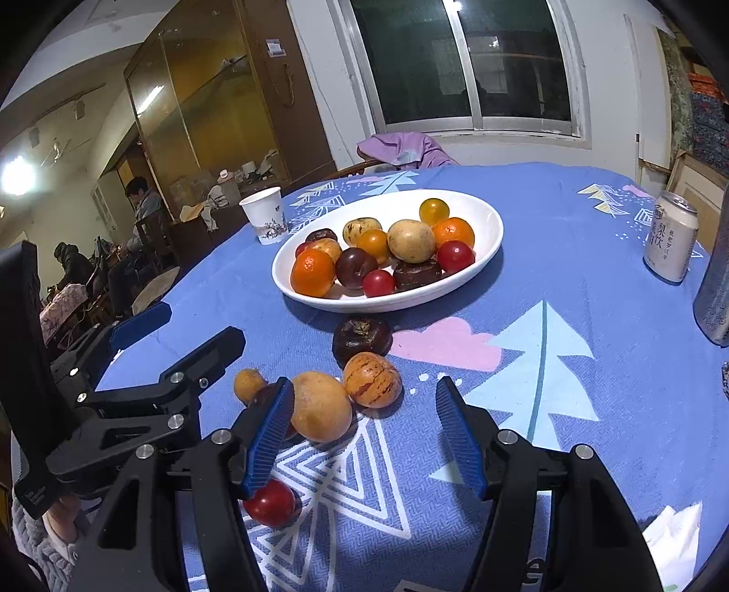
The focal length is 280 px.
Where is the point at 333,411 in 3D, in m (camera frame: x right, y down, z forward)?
(-0.019, 0.057, 0.150)

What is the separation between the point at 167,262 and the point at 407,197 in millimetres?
1962

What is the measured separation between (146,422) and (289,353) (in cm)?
16.4

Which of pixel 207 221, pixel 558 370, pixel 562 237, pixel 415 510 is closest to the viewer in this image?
pixel 415 510

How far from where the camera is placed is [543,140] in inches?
37.71

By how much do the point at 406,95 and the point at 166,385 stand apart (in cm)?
164.4

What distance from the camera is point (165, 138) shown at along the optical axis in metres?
1.198

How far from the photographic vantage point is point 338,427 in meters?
0.152

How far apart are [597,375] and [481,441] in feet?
0.487

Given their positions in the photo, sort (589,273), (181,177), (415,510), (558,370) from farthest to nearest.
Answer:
(181,177), (589,273), (558,370), (415,510)

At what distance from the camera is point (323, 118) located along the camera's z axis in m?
1.272

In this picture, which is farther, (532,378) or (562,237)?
(562,237)

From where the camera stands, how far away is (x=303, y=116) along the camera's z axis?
1.140 meters

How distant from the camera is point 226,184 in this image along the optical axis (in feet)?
3.859

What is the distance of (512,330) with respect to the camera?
0.197 metres

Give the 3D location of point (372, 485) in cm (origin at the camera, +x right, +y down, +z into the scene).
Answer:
(0.4, 10.0, 13.8)

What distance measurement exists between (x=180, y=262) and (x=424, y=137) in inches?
65.67

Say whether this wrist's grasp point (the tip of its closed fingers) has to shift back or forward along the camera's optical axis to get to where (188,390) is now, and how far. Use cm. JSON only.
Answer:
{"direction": "back", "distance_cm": 3.1}

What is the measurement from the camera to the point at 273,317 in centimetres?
28.4

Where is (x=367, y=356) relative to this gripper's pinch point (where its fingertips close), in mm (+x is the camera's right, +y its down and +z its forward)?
(0, -8, 41)

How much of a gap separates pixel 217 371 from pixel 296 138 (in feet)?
4.479

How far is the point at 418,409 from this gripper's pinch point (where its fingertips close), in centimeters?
6.0

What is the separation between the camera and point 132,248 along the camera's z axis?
162.1 centimetres

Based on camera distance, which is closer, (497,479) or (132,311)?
(497,479)

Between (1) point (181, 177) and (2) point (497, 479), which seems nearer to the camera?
(2) point (497, 479)

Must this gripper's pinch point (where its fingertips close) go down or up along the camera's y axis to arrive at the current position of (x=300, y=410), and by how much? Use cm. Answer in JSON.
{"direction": "down", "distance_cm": 1.9}

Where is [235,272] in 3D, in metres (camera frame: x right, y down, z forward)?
(-0.199, -0.059, 0.394)
